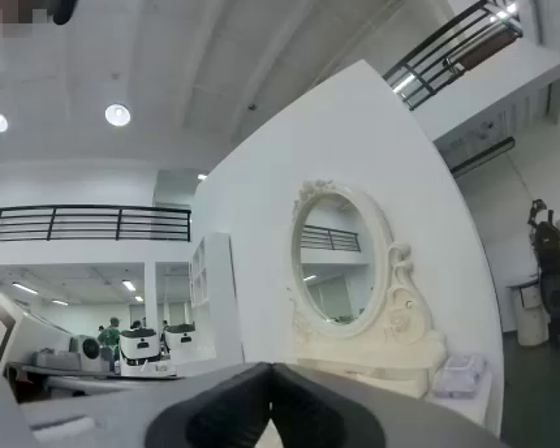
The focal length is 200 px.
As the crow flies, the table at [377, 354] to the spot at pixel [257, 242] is 1.06 m.
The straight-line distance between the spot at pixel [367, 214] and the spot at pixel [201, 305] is 1.79 m.
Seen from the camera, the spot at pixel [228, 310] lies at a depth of 1.54 m.
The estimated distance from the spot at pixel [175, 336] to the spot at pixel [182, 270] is 1.80 m.
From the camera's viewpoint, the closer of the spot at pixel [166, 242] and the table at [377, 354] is the table at [377, 354].
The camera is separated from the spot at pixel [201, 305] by 1.78 m.
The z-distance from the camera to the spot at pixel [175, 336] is 2.24 m.
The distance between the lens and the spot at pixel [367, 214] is 0.68 m.
